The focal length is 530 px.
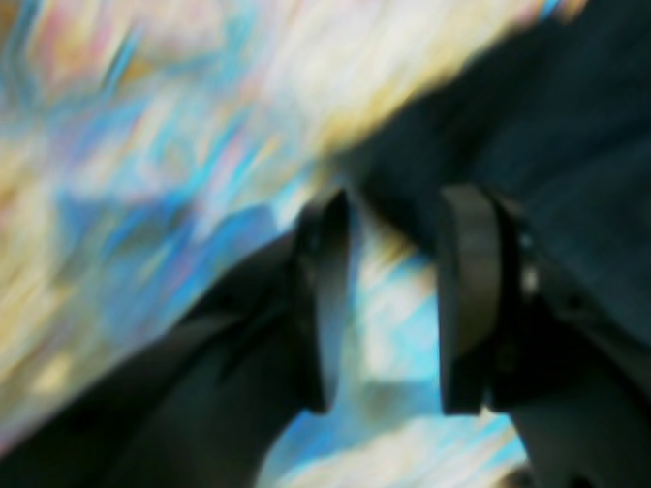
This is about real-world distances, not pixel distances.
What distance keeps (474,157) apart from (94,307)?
14.3 centimetres

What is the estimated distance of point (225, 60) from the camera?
19.7 centimetres

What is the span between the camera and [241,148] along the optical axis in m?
0.196

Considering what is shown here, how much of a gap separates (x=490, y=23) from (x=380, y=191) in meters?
0.077

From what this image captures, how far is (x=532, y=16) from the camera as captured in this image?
19.3cm

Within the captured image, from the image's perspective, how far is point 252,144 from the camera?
196 millimetres

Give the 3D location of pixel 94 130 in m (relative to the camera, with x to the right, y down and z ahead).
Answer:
(-0.078, -0.039, 0.198)

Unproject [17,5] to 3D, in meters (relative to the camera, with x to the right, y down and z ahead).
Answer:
(-0.103, -0.081, 0.199)

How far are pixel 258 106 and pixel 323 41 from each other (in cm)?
3.4

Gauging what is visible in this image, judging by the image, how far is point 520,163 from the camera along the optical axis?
182 millimetres

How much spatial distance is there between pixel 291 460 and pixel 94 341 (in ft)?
0.265

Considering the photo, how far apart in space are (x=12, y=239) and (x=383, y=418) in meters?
0.143

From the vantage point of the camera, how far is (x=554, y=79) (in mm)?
182

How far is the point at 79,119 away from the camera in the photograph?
0.649ft

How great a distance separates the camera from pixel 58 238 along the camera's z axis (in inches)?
7.78

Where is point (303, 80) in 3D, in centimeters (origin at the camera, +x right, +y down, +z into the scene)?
(-0.7, -5.9, 19.6)

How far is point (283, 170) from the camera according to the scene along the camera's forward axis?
19.5 centimetres

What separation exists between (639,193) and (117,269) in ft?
0.619
